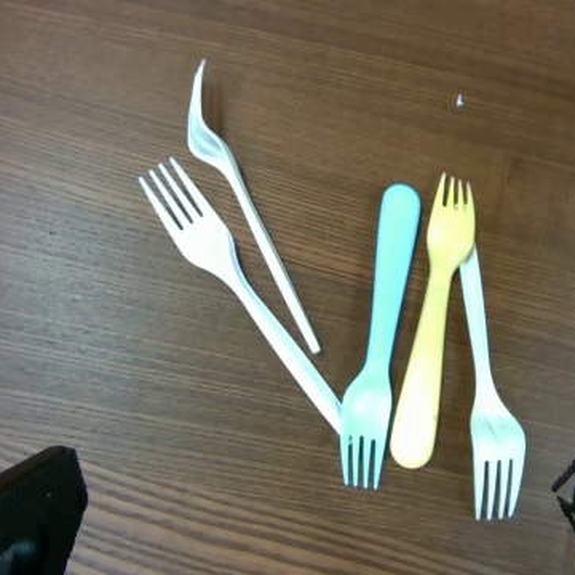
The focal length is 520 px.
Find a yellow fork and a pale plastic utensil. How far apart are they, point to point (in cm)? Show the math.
Yellow fork: at (452, 216), depth ≈ 28.3 cm
Pale plastic utensil: at (368, 396), depth ≈ 26.1 cm
Gap in the image plane ≈ 10.5 cm
Depth gap = 28.3 − 26.1 = 2.2 cm
Straight-line distance = √(gap in the image plane² + depth gap²) = √(10.5² + 2.2²) = 10.7 cm
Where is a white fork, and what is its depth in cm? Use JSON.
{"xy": [499, 436], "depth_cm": 26.2}
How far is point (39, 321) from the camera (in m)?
0.256
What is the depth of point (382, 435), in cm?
25.8
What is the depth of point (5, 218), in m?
0.266
